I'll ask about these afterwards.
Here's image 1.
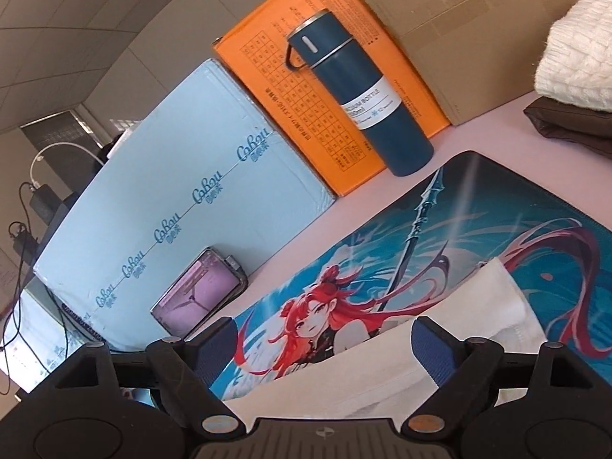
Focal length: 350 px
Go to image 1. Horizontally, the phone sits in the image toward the left.
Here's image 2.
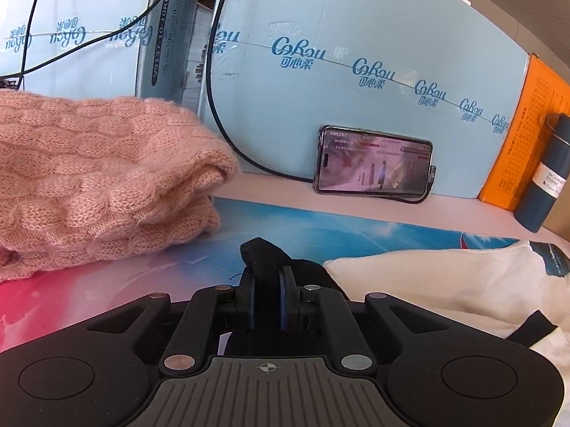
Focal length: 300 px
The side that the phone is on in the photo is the right.
